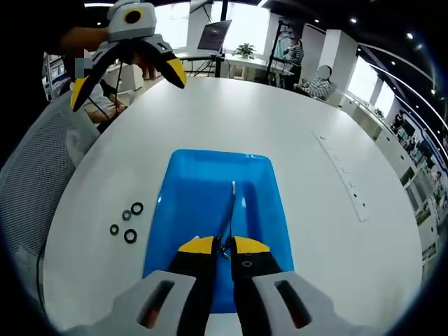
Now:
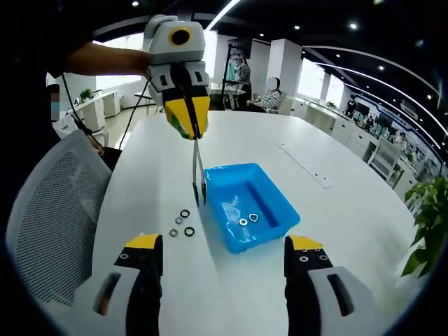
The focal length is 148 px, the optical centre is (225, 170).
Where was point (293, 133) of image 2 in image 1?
[337, 128]
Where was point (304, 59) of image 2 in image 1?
[359, 57]
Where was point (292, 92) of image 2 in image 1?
[342, 87]
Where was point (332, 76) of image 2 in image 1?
[384, 83]
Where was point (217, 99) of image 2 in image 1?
[262, 75]
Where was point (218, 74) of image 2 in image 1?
[267, 51]
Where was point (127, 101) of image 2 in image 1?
hidden
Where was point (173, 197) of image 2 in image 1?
[137, 181]
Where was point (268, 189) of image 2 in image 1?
[272, 211]
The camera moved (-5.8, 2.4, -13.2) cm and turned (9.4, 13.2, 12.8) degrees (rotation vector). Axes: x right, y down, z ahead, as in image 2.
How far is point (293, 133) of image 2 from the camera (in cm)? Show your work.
Match in image 1: (337, 128)
Lens distortion: too large to triangulate
Depth by eye ≈ 70.5 cm
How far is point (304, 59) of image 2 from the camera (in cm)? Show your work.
Match in image 1: (359, 57)
Lens distortion: too large to triangulate
Depth by eye ≈ 350.6 cm
